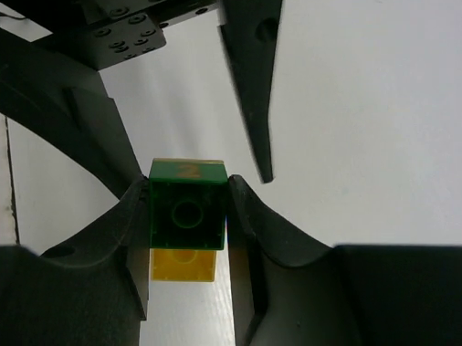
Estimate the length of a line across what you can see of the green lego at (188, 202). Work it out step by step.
True span ≈ 3.6 cm
Edges: (188, 160), (188, 248)
Span in pixels = 248 - 160 = 88 px
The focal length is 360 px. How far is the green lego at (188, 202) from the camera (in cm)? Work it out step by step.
Depth = focal length * true span / span in pixels = 360 * 3.6 / 88 = 14.7 cm
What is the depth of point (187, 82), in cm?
39.6
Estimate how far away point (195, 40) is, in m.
0.413
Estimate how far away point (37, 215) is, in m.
0.346
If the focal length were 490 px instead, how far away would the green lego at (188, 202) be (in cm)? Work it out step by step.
Depth = focal length * true span / span in pixels = 490 * 3.6 / 88 = 20.0 cm
